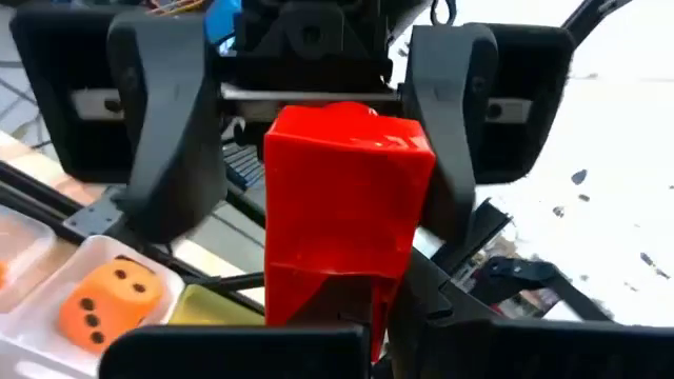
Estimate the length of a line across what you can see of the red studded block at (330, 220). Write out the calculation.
Physical size ≈ 3.2 cm
Edge pixels: (267, 204), (410, 242)
Size in the image = √((410 - 267)² + (242 - 204)²) = 148 px
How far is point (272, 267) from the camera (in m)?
0.079
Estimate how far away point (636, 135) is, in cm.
283.6
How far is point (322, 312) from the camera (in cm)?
6.2
